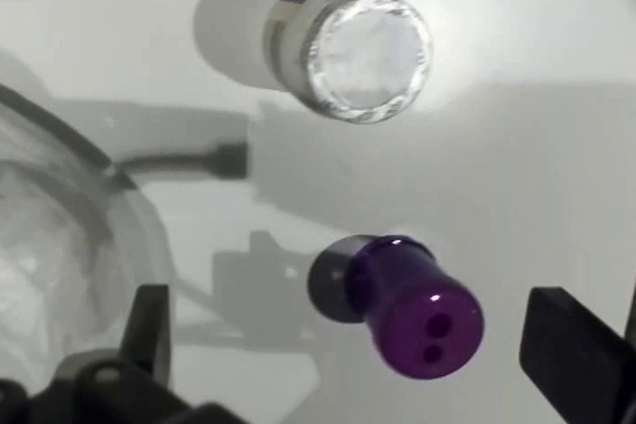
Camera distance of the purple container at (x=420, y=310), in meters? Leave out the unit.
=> 0.259
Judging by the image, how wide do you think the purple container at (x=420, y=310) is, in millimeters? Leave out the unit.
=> 39
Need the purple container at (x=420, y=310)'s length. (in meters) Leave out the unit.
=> 0.069
